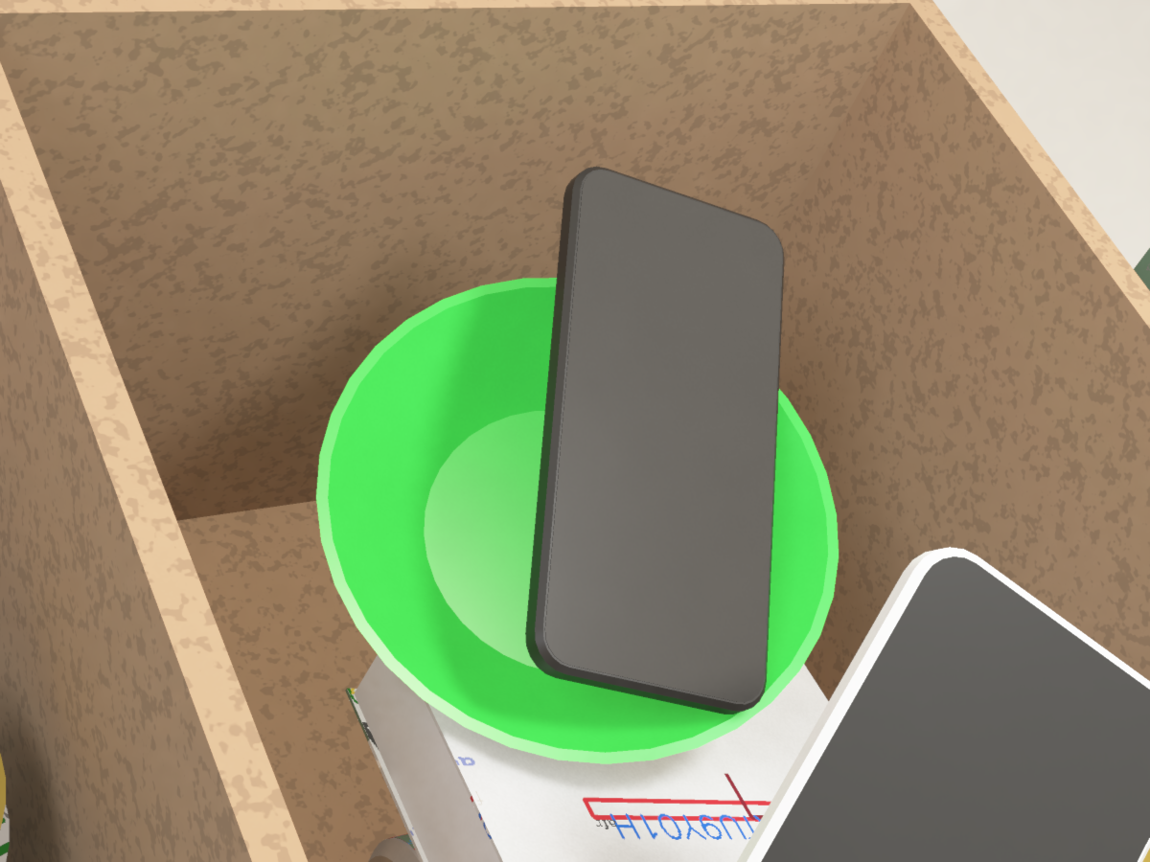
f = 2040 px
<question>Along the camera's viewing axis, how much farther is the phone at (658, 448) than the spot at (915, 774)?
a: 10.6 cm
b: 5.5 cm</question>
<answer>a: 10.6 cm</answer>
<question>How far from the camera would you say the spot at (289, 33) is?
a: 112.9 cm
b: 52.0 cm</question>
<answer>b: 52.0 cm</answer>
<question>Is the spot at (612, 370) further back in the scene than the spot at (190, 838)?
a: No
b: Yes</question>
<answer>b: Yes</answer>
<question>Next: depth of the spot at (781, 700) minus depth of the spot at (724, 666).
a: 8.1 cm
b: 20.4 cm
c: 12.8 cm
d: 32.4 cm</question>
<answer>a: 8.1 cm</answer>
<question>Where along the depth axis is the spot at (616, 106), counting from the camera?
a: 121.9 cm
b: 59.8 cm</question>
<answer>b: 59.8 cm</answer>
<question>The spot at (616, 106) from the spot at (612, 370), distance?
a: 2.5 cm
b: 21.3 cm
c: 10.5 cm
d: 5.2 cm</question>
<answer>c: 10.5 cm</answer>
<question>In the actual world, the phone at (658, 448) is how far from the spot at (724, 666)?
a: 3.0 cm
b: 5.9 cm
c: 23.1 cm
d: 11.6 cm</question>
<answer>b: 5.9 cm</answer>
